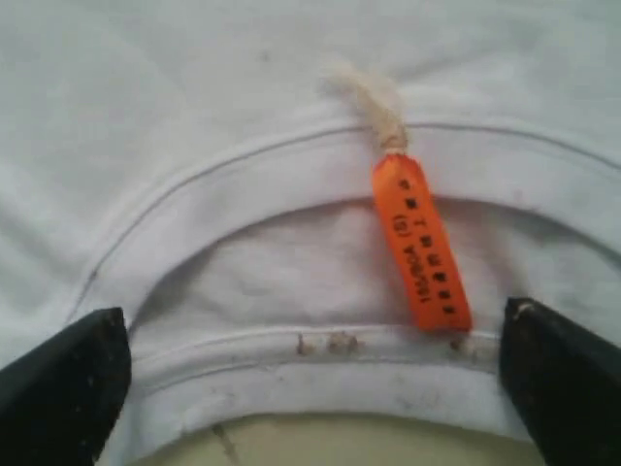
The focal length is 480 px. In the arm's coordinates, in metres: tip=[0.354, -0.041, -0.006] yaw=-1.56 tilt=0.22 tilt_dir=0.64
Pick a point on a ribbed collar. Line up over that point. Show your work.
Ribbed collar: at (291, 379)
Spot straight below the gripper: (317, 332)
Offset right in the picture ~ -0.007 m
Offset up in the picture ~ -0.014 m
Picture right, in the arm's axes = (cos(yaw), sin(yaw)) = (cos(-1.56), sin(-1.56)) = (0.011, -1.000)
Picture up, in the arm's axes = (-sin(yaw), cos(yaw)) = (1.000, 0.011)
Move = offset right * picture right + offset up * picture up = -0.007 * (0.011, -1.000) + (-0.014) * (1.000, 0.011) = (-0.014, 0.007) m
Goal = tip + move = (0.354, -0.041) + (-0.014, 0.007) = (0.340, -0.034) m
Distance to move = sqrt((-0.014)**2 + 0.007**2) = 0.016 m
Lined up to begin with (within 0.02 m)? 0.016 < 0.02, so yes
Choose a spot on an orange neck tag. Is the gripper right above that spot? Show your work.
Orange neck tag: at (420, 243)
Spot straight below the gripper: (317, 332)
Offset right in the picture ~ 0.024 m
Offset up in the picture ~ 0.026 m
Picture right, in the arm's axes = (cos(yaw), sin(yaw)) = (cos(-1.56), sin(-1.56)) = (0.011, -1.000)
Picture up, in the arm's axes = (-sin(yaw), cos(yaw)) = (1.000, 0.011)
Move = offset right * picture right + offset up * picture up = 0.024 * (0.011, -1.000) + 0.026 * (1.000, 0.011) = (0.026, -0.024) m
Goal = tip + move = (0.354, -0.041) + (0.026, -0.024) = (0.380, -0.065) m
Distance to move = sqrt(0.026**2 + (-0.024)**2) = 0.035 m
Lined up (within 0.02 m)? 0.035 >= 0.02, so no
